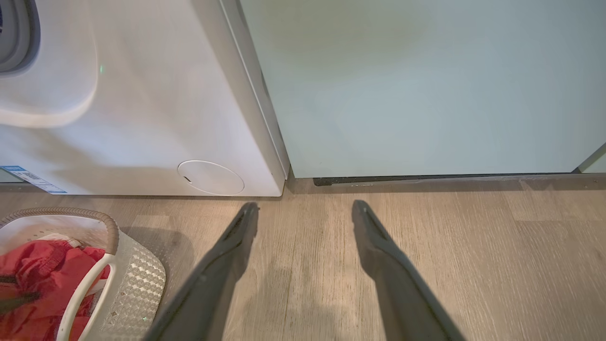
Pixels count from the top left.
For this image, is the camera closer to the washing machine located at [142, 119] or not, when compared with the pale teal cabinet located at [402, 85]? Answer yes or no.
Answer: no
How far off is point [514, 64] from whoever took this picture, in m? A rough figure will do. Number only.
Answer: 0.20
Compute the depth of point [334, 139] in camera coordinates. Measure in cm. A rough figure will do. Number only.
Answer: 30
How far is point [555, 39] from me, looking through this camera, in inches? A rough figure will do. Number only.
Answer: 7
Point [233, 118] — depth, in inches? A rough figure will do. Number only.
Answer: 11
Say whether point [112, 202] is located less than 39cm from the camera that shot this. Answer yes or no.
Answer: no
